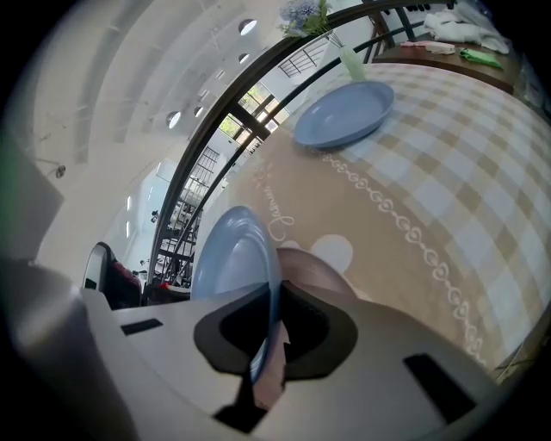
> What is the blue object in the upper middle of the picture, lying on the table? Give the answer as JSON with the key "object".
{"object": "plate"}
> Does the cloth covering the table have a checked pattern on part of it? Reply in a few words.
Yes, it does.
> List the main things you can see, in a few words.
Plates, tablecloth, flowers, railing, white cloth, ceiling lights
> Tell me how far into the scene the point at x=343, y=191 sits, measured from the camera. Use a full sentence.
The distance between the lens and the point at x=343, y=191 is 0.193m.
> How much distance lies between the pink plate at pixel x=316, y=265 and the point at x=368, y=218, point to point? Use a full sentence.
The point at x=368, y=218 lies at a distance from the pink plate at pixel x=316, y=265 of about 0.096m.
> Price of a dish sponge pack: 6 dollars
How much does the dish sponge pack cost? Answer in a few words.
6 dollars
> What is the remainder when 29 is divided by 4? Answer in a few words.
1
> Which lies at the greater depth: the point at x=334, y=161 or the pink plate at pixel x=316, y=265? Use a full sentence.
Of the point at x=334, y=161 and the pink plate at pixel x=316, y=265, the more distant from the viewpoint is the point at x=334, y=161.
> Which lies at a shorter distance from the camera: the point at x=300, y=234 or the point at x=368, y=218? Use a full sentence.
Checking the point at x=300, y=234 against the point at x=368, y=218, the one with less depth is the point at x=368, y=218.
